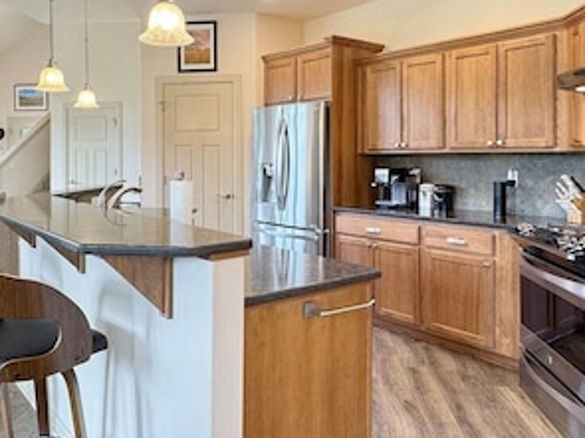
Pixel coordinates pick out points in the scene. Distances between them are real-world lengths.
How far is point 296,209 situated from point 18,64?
24.0 ft

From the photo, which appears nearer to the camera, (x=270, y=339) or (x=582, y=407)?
(x=270, y=339)

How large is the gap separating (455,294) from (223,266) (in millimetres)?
2720

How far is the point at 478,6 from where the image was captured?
168 inches

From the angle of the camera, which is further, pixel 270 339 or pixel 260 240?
pixel 260 240

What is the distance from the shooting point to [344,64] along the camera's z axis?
459 cm

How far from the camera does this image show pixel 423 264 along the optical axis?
4.01 m

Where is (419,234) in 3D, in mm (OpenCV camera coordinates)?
(877, 92, 4016)

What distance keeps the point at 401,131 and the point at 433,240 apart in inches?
39.1

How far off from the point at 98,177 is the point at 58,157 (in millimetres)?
616

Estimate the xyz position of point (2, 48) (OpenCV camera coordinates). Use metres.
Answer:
(-5.27, -3.10, 9.22)

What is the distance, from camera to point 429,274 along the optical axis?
3.98m

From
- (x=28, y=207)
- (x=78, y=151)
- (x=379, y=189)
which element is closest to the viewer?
(x=28, y=207)

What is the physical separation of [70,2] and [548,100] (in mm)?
4437

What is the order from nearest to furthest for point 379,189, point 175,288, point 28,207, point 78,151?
1. point 175,288
2. point 28,207
3. point 379,189
4. point 78,151

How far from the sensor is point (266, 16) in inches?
210

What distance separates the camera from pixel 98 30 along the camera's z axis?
641 cm

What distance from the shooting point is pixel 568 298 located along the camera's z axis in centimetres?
269

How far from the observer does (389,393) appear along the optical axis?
327 centimetres

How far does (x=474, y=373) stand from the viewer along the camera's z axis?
3.62 meters

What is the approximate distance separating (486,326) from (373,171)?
1743 mm

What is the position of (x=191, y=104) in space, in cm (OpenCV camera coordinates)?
(-105, -119, 546)

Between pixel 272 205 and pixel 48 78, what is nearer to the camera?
pixel 48 78
